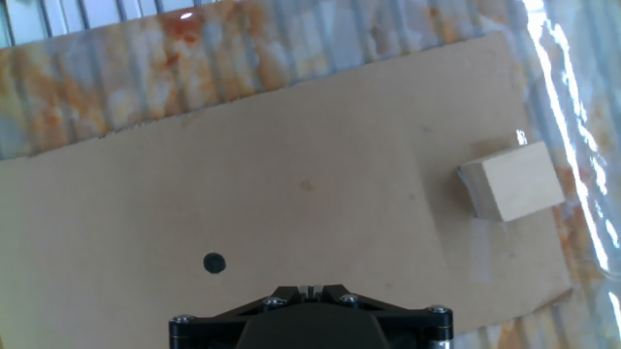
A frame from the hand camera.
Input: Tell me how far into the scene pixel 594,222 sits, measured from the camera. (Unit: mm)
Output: Its depth is about 467 millimeters.
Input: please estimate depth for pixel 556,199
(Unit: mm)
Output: That's 397 millimeters.
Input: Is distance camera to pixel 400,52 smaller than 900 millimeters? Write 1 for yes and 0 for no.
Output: 1
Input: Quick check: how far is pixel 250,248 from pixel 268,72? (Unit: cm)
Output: They're about 18.7 centimeters apart.
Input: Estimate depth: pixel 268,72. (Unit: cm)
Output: Its depth is about 46.5 centimeters.
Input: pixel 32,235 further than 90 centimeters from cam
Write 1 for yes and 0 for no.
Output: 0
